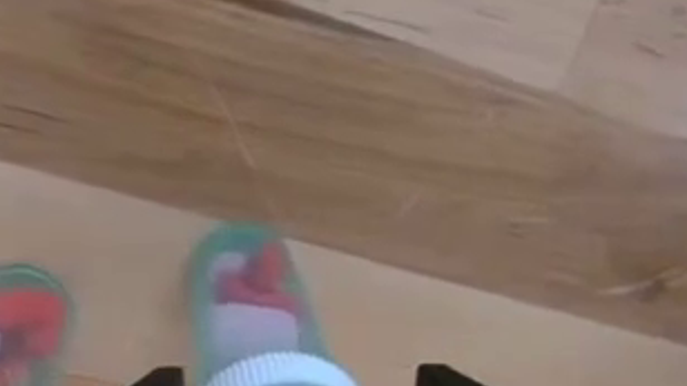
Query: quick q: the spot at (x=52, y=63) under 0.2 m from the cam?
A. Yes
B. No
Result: A. Yes
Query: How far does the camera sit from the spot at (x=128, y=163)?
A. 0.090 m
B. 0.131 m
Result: B. 0.131 m
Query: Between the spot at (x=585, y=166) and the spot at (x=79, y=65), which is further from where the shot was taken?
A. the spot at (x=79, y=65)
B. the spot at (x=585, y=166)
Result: B. the spot at (x=585, y=166)
